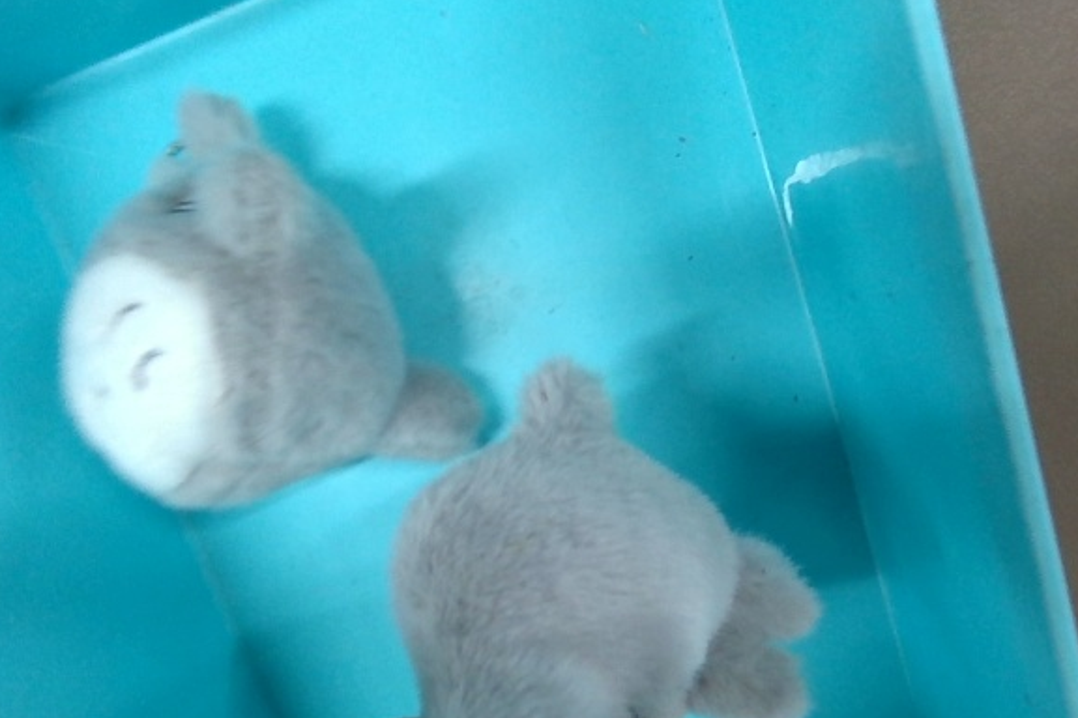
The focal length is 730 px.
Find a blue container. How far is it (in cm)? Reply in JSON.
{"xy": [704, 193], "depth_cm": 21.5}
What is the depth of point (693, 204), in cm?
21.6
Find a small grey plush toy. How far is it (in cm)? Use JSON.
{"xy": [234, 367], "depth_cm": 16.0}
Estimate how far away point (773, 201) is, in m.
0.21
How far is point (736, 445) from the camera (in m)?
0.23
